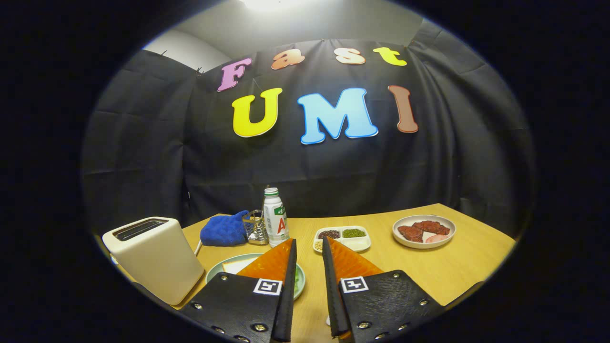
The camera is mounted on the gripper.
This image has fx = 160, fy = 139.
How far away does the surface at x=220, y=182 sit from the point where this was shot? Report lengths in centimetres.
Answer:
82.6 centimetres
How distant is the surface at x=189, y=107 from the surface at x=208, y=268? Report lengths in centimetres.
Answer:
129.4 centimetres
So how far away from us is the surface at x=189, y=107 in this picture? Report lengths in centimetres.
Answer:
84.8 centimetres
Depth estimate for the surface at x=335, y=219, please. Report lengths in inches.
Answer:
24.4 inches
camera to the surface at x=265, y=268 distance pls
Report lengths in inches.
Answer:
3.3 inches
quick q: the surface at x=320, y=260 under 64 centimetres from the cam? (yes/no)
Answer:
Yes
